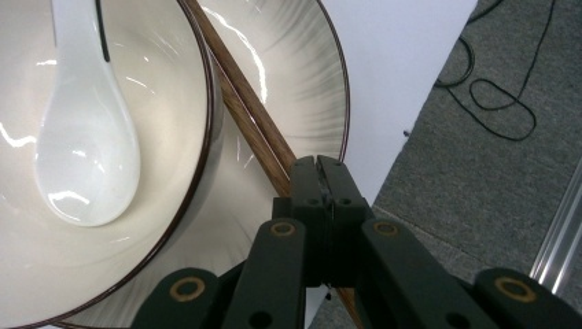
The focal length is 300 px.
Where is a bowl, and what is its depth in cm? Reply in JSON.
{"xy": [165, 206], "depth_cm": 12.5}
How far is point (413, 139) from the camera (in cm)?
82.7
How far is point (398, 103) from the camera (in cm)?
16.2
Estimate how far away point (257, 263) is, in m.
0.061
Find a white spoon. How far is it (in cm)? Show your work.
Position in the image: (85, 147)
Edges: (45, 113), (128, 113)
Span in the image = 128 - 45 = 83 px
Physical span ≈ 3.1 cm
Depth = focal length · physical span / span in the image = 300 · 3.1 / 83 = 11.2 cm
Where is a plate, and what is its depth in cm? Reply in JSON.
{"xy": [295, 76], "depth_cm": 14.5}
